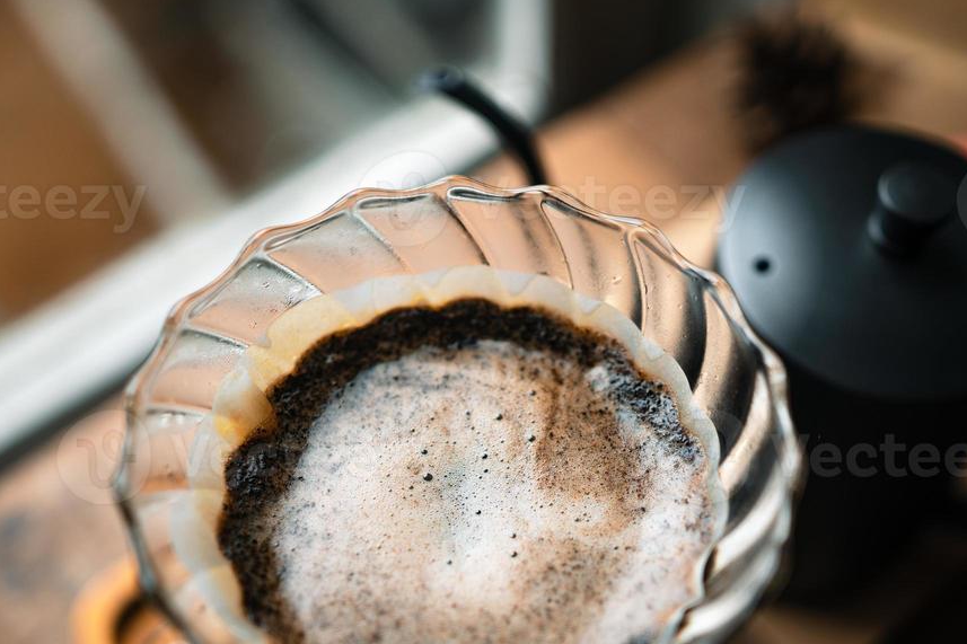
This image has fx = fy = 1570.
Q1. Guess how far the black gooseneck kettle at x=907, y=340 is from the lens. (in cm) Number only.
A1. 34.4

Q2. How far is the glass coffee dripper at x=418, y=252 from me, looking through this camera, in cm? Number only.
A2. 34.0

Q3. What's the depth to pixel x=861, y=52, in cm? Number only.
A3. 51.4

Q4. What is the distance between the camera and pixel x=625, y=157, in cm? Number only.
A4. 49.8

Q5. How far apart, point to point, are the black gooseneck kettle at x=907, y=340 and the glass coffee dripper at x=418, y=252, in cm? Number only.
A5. 10.9

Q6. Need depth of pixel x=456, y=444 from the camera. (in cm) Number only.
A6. 32.6

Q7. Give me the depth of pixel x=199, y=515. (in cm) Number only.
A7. 31.3

